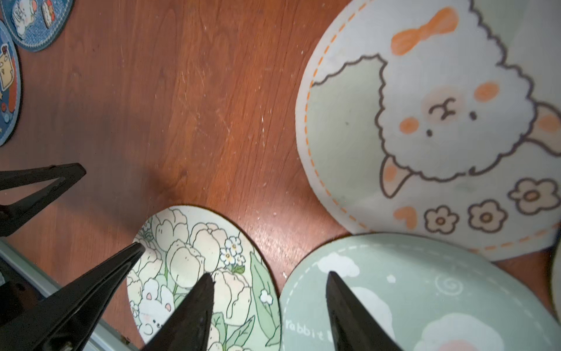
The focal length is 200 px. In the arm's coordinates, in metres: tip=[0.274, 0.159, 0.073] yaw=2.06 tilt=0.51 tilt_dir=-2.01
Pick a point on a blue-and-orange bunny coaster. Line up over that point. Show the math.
Blue-and-orange bunny coaster: at (45, 17)
Going straight down, the gripper lands at: (299, 236)
Offset right in the image ≈ -0.308 m
Offset up in the image ≈ 0.211 m
Image right, in the arm's axes = (cos(yaw), sin(yaw)) = (cos(2.06), sin(2.06)) = (-0.470, 0.883)
Image up, in the arm's axes = (-sin(yaw), cos(yaw)) = (-0.883, -0.470)
Move = offset right · image right + offset up · image up = -0.308 · (-0.470, 0.883) + 0.211 · (-0.883, -0.470) = (-0.042, -0.371) m
Goal = tip + move = (0.274, 0.159) + (-0.042, -0.371) = (0.232, -0.212) m
Distance to move = √((-0.042)² + (-0.371)²) = 0.373 m
Lined up before the move (within 0.02 m)? 0.373 ≥ 0.02, so no
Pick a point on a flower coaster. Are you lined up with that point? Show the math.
Flower coaster: at (193, 244)
Going straight down, the gripper lands at: (299, 236)
Offset right in the image ≈ -0.102 m
Offset up in the image ≈ -0.019 m
Image right, in the arm's axes = (cos(yaw), sin(yaw)) = (cos(2.06), sin(2.06)) = (-0.470, 0.883)
Image up, in the arm's axes = (-sin(yaw), cos(yaw)) = (-0.883, -0.470)
Move = offset right · image right + offset up · image up = -0.102 · (-0.470, 0.883) + (-0.019) · (-0.883, -0.470) = (0.065, -0.081) m
Goal = tip + move = (0.274, 0.159) + (0.065, -0.081) = (0.339, 0.078) m
Distance to move = √(0.065² + (-0.081)²) = 0.104 m
Lined up (within 0.02 m)? 0.104 ≥ 0.02, so no
